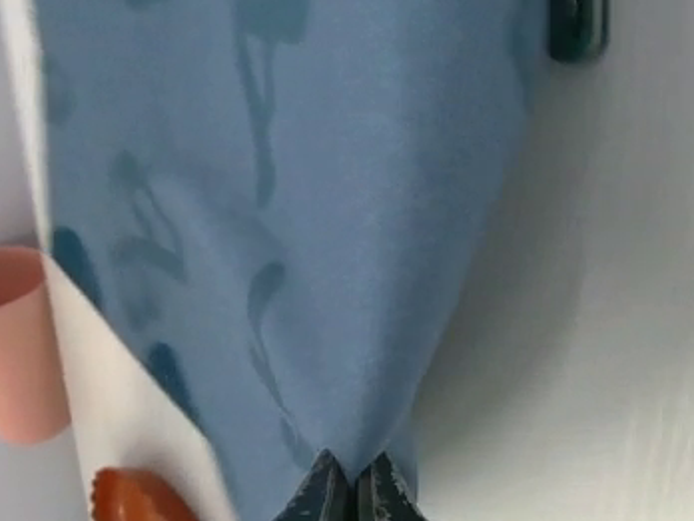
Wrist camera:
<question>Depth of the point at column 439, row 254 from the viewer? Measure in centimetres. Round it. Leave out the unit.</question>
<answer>17</answer>
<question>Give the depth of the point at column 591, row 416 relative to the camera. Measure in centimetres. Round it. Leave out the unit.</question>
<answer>19</answer>
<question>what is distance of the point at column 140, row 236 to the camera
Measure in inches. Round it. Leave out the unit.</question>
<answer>14</answer>
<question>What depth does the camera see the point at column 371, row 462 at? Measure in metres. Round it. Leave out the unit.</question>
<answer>0.13</answer>
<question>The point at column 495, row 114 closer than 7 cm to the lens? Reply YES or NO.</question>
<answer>NO</answer>
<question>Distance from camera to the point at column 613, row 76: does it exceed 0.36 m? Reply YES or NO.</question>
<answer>NO</answer>
